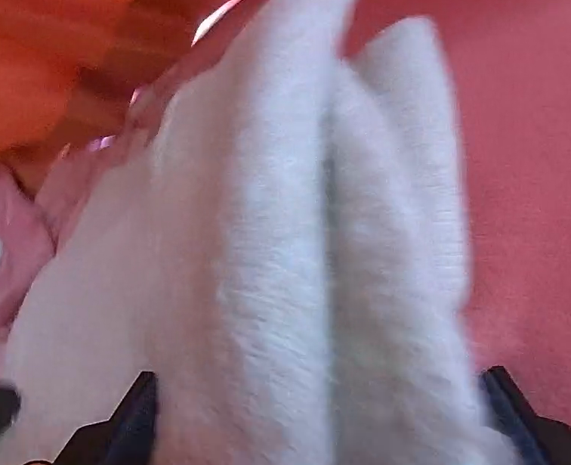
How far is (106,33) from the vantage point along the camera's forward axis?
343 mm

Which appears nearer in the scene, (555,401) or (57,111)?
(555,401)

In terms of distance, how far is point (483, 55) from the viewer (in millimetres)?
139

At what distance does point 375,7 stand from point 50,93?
1.050ft

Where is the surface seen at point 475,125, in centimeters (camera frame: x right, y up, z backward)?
(5.6, 3.2, -12.9)

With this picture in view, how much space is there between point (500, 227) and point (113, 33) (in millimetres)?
350

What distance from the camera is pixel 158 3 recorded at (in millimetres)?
339

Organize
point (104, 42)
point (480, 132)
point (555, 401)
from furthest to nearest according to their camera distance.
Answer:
point (104, 42), point (480, 132), point (555, 401)

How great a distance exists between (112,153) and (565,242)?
0.399m

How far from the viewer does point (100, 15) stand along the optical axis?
0.332 metres

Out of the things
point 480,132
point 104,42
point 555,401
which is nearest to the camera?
point 555,401

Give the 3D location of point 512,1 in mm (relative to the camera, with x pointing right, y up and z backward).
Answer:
(80, 85, -140)

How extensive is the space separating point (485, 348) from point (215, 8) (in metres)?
0.349

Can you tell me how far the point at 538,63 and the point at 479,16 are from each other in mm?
39

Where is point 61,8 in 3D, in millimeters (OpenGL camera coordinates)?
(-181, 179, -312)

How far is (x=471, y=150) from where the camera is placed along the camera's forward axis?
4.96 inches

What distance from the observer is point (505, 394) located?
8.4 centimetres

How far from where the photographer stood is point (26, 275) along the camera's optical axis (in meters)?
0.445

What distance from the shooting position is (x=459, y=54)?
14.7 centimetres

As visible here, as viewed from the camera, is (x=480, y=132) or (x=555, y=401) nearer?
(x=555, y=401)

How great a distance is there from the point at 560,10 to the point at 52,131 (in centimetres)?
43.3

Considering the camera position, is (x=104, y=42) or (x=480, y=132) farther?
(x=104, y=42)

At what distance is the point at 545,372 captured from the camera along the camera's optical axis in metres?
0.086
